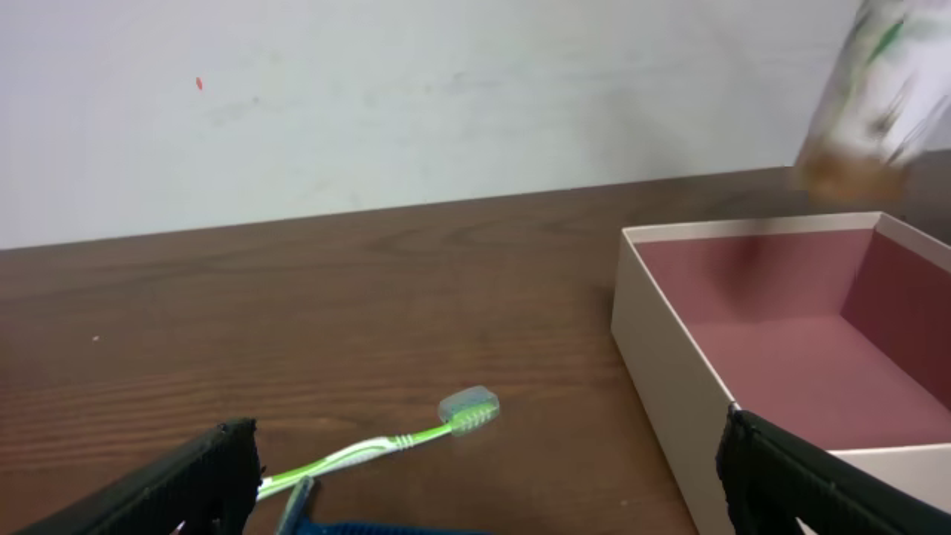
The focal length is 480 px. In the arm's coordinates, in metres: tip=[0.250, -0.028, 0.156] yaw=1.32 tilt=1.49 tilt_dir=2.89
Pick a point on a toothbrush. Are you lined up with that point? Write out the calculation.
Toothbrush: at (378, 445)
Where the gripper would land, going straight down: below the picture
Offset right in the picture ≈ -0.066 m
Offset up in the picture ≈ 0.134 m
Picture right, in the arm's axes = (cos(yaw), sin(yaw)) = (cos(1.32), sin(1.32)) = (0.248, 0.969)
Picture up, in the arm's axes = (-sin(yaw), cos(yaw)) = (-0.969, 0.248)
Move = offset right * picture right + offset up * picture up = -0.066 * (0.248, 0.969) + 0.134 * (-0.969, 0.248) = (-0.146, -0.031) m
Goal = tip + move = (0.250, -0.028) + (-0.146, -0.031) = (0.104, -0.059) m
Distance to move = sqrt((-0.146)^2 + (-0.031)^2) = 0.149 m
Lined up (within 0.02 m)? 0.149 >= 0.02, so no
